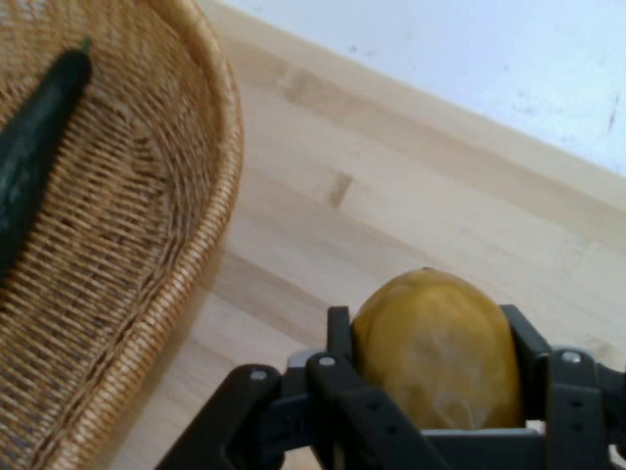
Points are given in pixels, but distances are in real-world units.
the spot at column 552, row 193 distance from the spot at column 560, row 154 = 0.026 m
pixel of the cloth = Not found
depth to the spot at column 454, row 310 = 0.155 m
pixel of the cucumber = column 34, row 147
